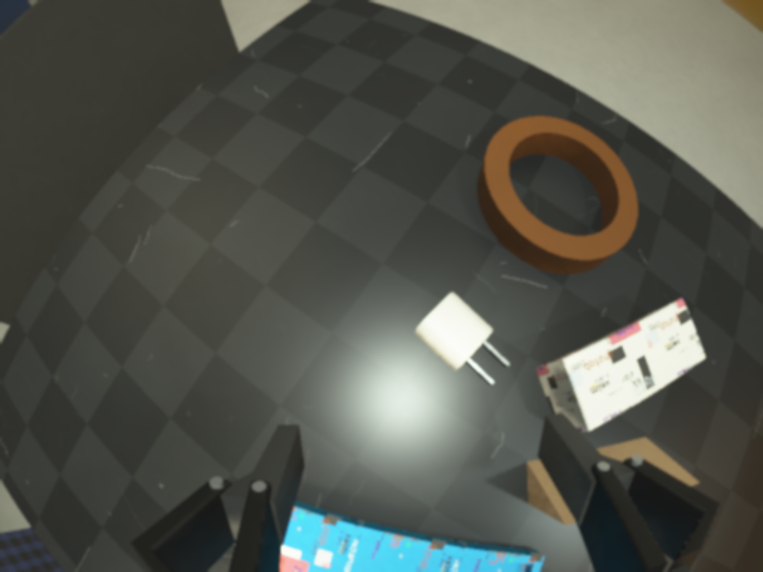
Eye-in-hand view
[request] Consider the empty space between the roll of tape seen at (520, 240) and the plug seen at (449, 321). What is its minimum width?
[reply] 4.8 centimeters
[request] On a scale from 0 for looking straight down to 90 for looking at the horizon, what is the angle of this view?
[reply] 19 degrees
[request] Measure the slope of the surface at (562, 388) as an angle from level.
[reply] 90 degrees
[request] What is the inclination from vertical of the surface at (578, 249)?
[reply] 90 degrees
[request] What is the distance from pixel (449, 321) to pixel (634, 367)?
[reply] 10.0 centimeters
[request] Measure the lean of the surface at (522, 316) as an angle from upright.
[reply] 90 degrees
